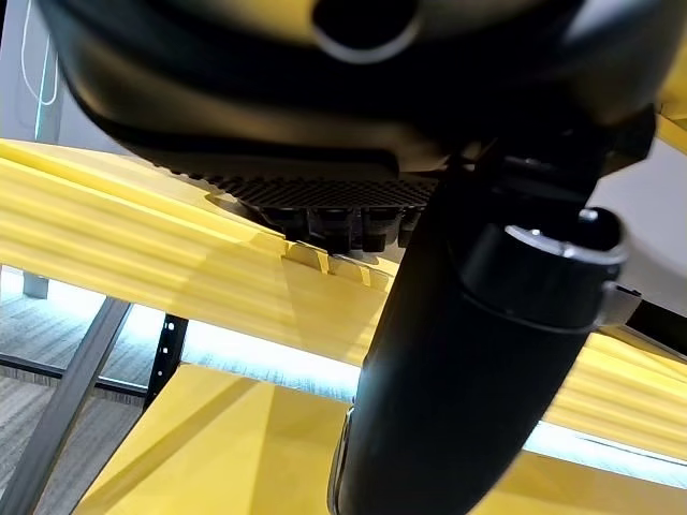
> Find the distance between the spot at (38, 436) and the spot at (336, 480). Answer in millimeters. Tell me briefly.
Around 408 mm, point to point.
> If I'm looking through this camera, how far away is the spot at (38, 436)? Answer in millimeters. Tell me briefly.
328 mm from the camera.
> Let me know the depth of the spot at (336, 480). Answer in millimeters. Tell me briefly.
Approximately 98 mm.
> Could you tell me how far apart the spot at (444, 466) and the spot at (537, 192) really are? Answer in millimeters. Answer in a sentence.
I get 61 mm.
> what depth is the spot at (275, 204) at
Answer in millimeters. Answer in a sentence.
I'd estimate 85 mm.
